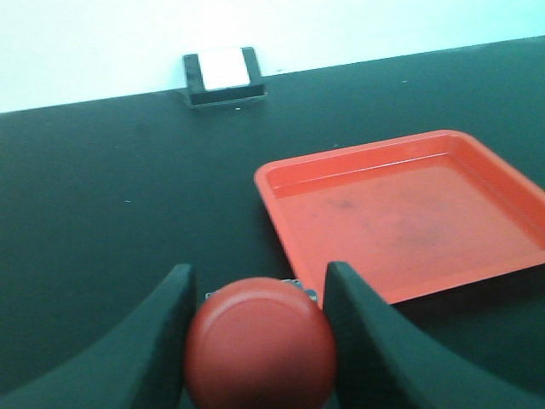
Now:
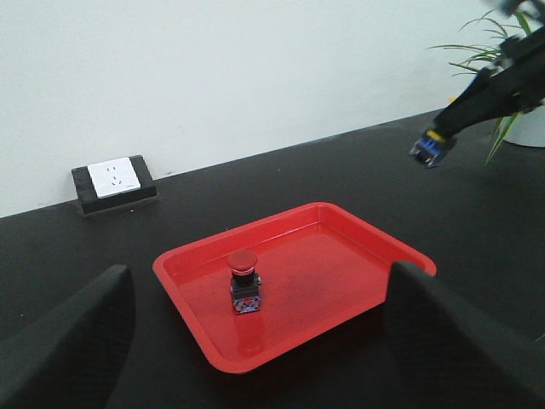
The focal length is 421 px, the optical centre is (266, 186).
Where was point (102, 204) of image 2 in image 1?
[210, 97]
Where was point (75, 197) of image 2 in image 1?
[184, 85]
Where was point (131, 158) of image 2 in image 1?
[243, 49]
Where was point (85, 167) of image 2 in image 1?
[196, 54]
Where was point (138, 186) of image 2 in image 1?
[247, 82]
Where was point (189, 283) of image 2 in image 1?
[290, 200]
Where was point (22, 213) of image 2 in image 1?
[134, 95]
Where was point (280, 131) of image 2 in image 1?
[413, 33]
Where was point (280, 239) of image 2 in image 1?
[396, 166]
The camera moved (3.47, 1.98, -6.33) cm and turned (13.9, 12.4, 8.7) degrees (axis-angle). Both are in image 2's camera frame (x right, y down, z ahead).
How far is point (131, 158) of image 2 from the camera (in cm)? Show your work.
Same point in image 1: (243, 49)
Lens distortion: small
Corrected for the turn = (243, 49) rotated by (-13.9, -12.4, -8.7) degrees = (139, 164)
Shift in x = 139 - 131 = 8 px, too small to triangulate
Depth by eye ≈ 92.7 cm
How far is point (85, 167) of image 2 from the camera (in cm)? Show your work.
Same point in image 1: (196, 54)
Lens distortion: small
Corrected for the turn = (196, 54) rotated by (-13.9, -12.4, -8.7) degrees = (90, 174)
Shift in y = 174 - 167 = 7 px, too small to triangulate
Depth by eye ≈ 88.5 cm
